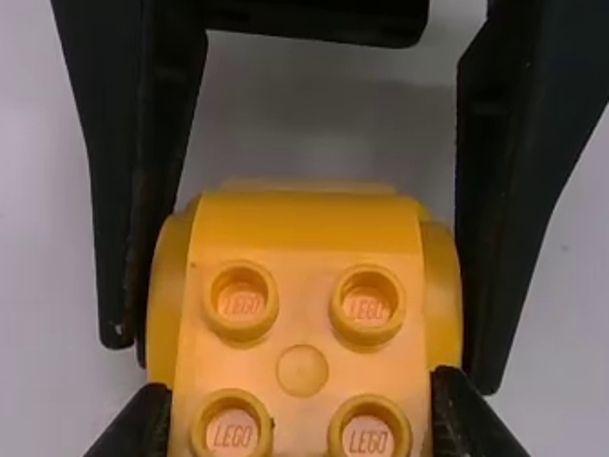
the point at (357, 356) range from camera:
91 millimetres
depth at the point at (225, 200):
105 millimetres
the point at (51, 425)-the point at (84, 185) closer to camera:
The point at (51, 425)
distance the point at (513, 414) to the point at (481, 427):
73 millimetres
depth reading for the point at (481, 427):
79 millimetres
